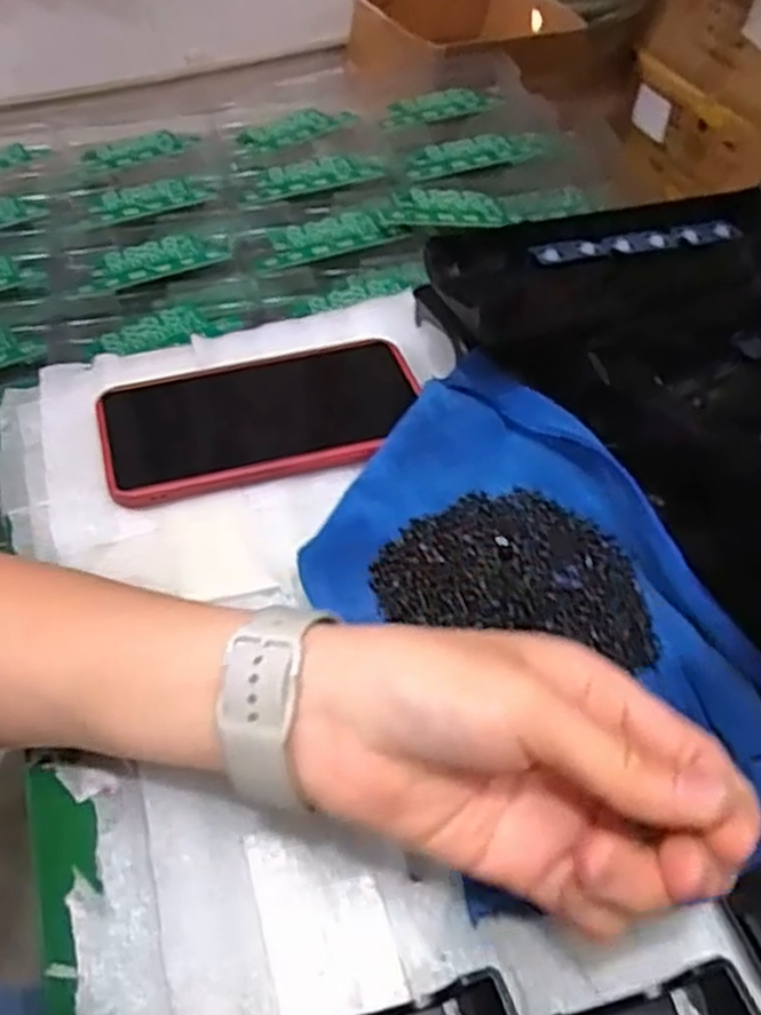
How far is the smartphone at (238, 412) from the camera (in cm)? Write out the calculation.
Opposite edges: (100, 453), (420, 390)
Physical size across the line of sight: about 16.6 cm
Size in the image = sqrt((420 - 100)^2 + (453 - 390)^2) = 326 px
Focal length: about 870 px
Depth = focal length * physical size / size in the image = 870 * 16.6 / 326 = 44.3 cm
